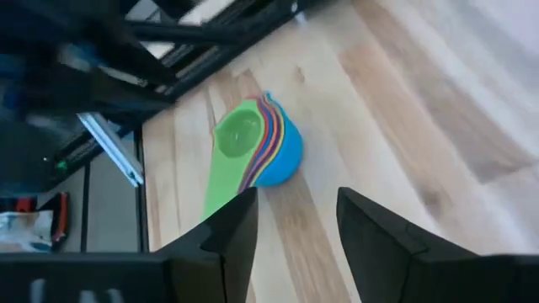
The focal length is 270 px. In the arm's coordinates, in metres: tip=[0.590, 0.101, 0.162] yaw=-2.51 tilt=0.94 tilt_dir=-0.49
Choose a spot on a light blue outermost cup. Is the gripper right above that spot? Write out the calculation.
Light blue outermost cup: at (282, 156)
Going straight down, the gripper lands at: (383, 245)
Gap right in the image ≈ -0.067 m
Gap up in the image ≈ 0.079 m
Image right, in the arm's axes = (cos(yaw), sin(yaw)) = (cos(-2.51), sin(-2.51)) = (-0.807, -0.590)
Image up, in the arm's axes = (-sin(yaw), cos(yaw)) = (0.590, -0.807)
Move = gap right · image right + gap up · image up = -0.067 · (-0.807, -0.590) + 0.079 · (0.590, -0.807) = (0.101, -0.024) m
Goal = tip + move = (0.590, 0.101) + (0.101, -0.024) = (0.691, 0.077) m
Length of the move = √(0.101² + (-0.024)²) = 0.104 m
Lined up (within 0.02 m)? 0.104 ≥ 0.02, so no
